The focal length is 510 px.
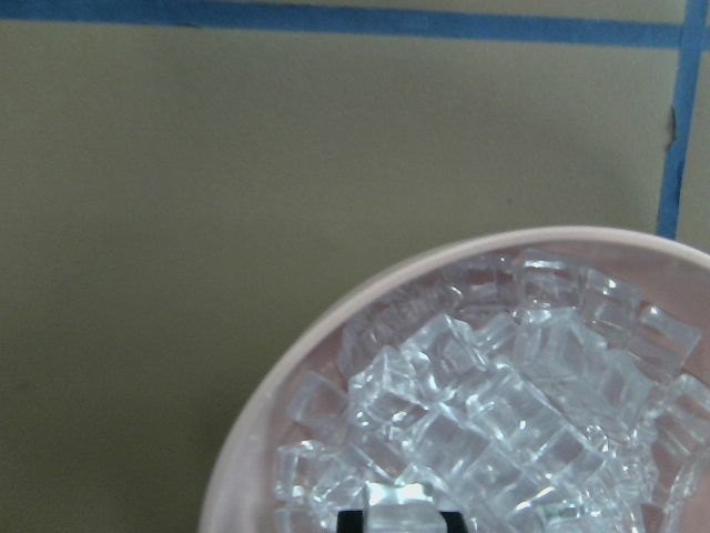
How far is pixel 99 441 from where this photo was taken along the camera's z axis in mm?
233

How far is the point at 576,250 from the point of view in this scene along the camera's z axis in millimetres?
175

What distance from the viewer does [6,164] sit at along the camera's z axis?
0.677ft

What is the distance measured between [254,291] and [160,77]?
9.5 centimetres

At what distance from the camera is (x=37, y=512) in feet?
0.78

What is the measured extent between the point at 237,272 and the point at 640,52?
19.8 centimetres

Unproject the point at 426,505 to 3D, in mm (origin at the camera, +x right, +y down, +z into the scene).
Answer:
(20, 70, 150)

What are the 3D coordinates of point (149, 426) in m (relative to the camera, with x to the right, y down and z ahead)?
(-0.094, 0.074, 0.234)

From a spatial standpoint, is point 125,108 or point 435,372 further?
point 125,108

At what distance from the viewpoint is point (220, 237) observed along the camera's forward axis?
8.65 inches

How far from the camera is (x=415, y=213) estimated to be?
0.740 feet

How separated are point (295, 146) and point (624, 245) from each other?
0.13 m

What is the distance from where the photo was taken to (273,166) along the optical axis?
0.22 meters

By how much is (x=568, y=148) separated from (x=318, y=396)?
0.15 meters

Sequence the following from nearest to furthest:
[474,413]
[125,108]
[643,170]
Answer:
[474,413] → [125,108] → [643,170]

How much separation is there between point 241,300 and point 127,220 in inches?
2.28

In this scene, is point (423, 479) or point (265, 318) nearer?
point (423, 479)

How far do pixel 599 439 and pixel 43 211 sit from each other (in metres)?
0.23

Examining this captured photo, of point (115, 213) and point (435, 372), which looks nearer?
point (435, 372)

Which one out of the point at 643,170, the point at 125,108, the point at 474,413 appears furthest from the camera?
the point at 643,170

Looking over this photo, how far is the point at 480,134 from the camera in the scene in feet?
0.73

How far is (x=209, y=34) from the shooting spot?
20.4 cm

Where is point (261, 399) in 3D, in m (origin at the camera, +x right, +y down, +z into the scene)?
(-0.024, 0.035, 0.132)
